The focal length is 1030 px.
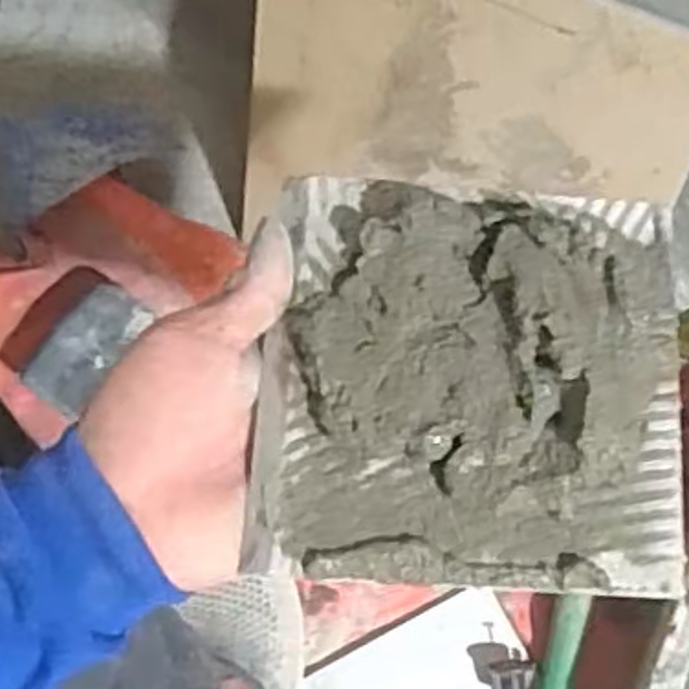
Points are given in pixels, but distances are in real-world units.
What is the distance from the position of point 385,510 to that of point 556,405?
6.8 cm

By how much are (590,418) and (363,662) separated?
1.414 ft

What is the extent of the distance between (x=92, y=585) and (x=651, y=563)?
7.17 inches

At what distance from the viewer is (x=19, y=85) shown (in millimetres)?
906

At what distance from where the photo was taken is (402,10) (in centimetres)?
65.4

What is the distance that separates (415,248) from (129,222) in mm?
444

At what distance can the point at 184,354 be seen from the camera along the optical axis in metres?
0.35

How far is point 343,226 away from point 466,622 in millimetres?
419

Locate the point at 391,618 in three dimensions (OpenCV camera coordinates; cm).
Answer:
(3.4, 19.4, 72.4)

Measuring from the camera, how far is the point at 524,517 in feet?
1.12

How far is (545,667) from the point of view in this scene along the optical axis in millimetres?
686

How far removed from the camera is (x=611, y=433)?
0.34m

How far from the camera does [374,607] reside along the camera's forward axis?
0.73m

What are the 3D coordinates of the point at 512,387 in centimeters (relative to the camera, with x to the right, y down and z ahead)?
(5.8, 1.5, 34.9)

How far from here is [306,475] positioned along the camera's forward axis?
351mm

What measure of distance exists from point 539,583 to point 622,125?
1.260 feet

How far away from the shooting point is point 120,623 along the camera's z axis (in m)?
0.35

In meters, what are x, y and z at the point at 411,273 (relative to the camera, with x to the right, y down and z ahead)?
(0.024, -0.025, 0.366)
